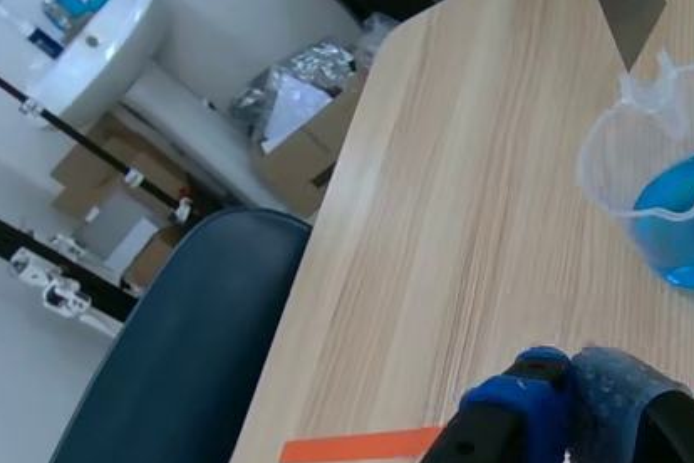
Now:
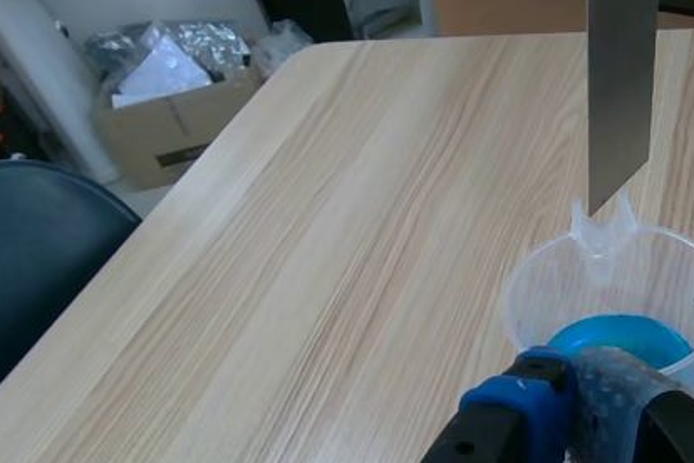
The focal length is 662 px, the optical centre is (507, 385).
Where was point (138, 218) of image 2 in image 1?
[309, 226]
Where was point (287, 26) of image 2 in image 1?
[376, 19]
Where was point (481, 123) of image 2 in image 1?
[549, 35]
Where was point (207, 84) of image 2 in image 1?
[328, 101]
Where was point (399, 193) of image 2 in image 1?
[496, 126]
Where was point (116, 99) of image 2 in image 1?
[265, 146]
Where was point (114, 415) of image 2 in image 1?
[338, 371]
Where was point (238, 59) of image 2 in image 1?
[346, 68]
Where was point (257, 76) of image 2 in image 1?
[363, 76]
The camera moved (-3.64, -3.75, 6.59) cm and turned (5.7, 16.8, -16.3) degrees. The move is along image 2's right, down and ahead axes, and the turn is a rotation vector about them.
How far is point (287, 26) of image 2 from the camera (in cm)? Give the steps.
In image 1: (376, 19)
Lens distortion: small
Without the rotation = (376, 19) rotated by (-5.7, -16.8, 16.3) degrees = (279, 25)
Shift in x = 279 - 287 = -8 px, too small to triangulate
Depth by eye ≈ 219.8 cm
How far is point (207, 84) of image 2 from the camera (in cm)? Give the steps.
In image 1: (328, 101)
Lens distortion: small
Without the rotation = (328, 101) rotated by (-5.7, -16.8, 16.3) degrees = (201, 80)
Shift in x = 201 - 207 = -6 px, too small to triangulate
Depth by eye ≈ 194.0 cm
